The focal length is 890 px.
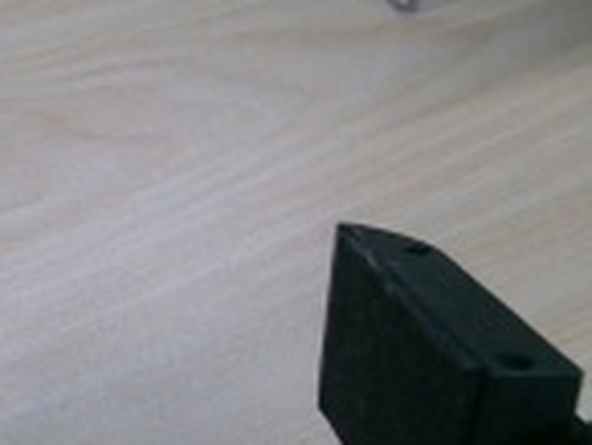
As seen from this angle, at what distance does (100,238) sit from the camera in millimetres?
187

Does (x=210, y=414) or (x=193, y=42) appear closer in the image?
(x=210, y=414)

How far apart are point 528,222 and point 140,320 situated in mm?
92

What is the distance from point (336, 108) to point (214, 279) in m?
0.059

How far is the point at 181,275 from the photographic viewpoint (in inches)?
7.32

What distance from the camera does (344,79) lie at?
0.752 ft

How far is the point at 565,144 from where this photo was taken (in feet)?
0.761

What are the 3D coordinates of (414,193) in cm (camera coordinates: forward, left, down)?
(21.3, -2.5, -0.6)

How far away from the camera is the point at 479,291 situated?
0.099 m

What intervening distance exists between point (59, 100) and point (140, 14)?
0.036 metres

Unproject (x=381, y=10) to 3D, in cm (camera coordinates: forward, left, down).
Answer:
(24.7, -2.0, -5.5)

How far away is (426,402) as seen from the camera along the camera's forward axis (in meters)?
0.091

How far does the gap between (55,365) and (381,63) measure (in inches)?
4.58

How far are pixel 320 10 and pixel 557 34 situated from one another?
62mm

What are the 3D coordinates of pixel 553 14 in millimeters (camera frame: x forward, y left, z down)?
(259, -65, -54)

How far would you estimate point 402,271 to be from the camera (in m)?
0.102

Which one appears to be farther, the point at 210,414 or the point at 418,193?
the point at 418,193

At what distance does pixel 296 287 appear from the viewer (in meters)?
0.191

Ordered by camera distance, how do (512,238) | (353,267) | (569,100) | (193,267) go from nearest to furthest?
1. (353,267)
2. (193,267)
3. (512,238)
4. (569,100)

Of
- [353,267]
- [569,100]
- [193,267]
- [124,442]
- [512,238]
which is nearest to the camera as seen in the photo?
[353,267]

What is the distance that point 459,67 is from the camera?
0.240 metres

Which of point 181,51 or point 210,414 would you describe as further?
point 181,51

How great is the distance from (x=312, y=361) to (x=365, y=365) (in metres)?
0.077
